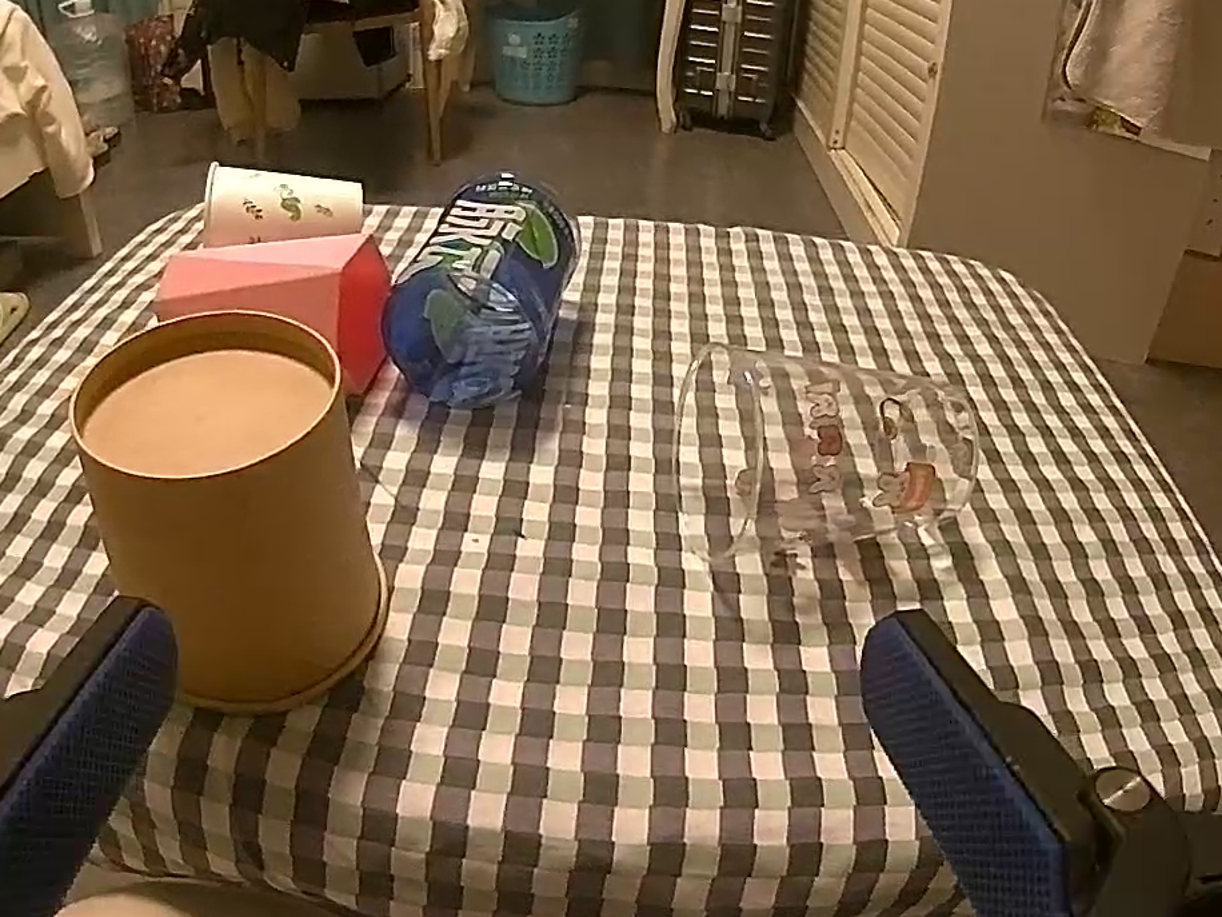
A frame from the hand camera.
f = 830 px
Is the bottle at (467, 321) or the brown paper cup at (223, 477) the nearer one?
(a) the bottle
(b) the brown paper cup
b
Teleop here, how wide is the bottle at (467, 321) so I can set the jaws in centimetres? Round it.
6 cm
camera to the white cup at (252, 206) distance pls
(a) 39 cm
(b) 21 cm
a
Distance of the white cup at (252, 206) relative to the brown paper cup at (223, 477)?
(a) 25 cm
(b) 47 cm
a
